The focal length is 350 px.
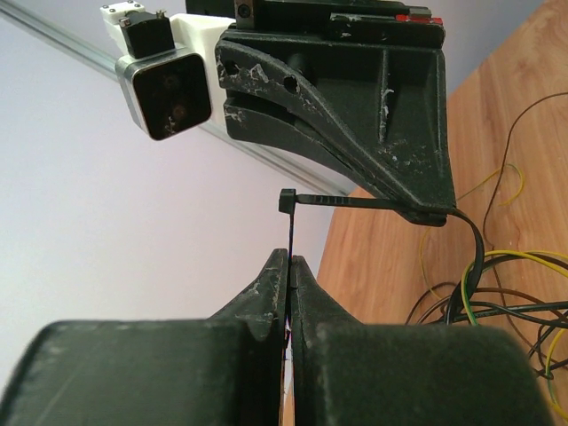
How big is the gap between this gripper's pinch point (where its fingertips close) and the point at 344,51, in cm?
9.5

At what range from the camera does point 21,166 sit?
0.640 metres

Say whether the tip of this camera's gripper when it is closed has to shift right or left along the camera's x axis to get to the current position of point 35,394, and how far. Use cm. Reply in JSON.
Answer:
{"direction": "left", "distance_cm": 2.1}

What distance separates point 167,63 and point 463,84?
54.2 centimetres

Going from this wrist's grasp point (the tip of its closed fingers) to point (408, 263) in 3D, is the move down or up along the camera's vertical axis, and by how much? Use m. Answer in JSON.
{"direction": "down", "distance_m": 0.044}

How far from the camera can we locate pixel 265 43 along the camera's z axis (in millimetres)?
155

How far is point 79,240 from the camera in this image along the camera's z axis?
614 mm

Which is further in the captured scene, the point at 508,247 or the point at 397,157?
the point at 508,247

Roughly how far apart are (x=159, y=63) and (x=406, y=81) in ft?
0.403

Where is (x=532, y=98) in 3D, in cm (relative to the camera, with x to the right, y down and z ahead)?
(28.1, -13.6, 39.5)

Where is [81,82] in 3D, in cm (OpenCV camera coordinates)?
(-48.2, -31.1, 79.3)

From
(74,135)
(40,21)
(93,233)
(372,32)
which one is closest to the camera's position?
(372,32)

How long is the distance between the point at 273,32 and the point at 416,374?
17.0 centimetres

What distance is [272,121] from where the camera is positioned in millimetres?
169

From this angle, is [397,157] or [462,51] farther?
[462,51]

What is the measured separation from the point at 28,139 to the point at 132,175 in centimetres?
20.0

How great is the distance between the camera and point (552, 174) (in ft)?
1.041

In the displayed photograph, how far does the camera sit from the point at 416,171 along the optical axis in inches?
4.80

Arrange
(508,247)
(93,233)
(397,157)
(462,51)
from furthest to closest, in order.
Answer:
(93,233) → (462,51) → (508,247) → (397,157)

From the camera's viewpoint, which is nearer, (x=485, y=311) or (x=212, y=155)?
(x=485, y=311)

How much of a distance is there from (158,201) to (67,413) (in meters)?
0.735

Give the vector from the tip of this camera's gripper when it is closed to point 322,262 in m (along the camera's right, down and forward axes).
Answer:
(0.075, 0.084, 0.630)

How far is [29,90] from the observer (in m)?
0.729

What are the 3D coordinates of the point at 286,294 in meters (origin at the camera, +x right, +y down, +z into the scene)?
(-0.001, 0.022, 0.097)

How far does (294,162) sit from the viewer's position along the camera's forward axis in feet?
2.948

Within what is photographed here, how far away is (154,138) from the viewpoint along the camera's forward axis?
19.8 cm

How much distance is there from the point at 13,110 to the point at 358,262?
0.743 m
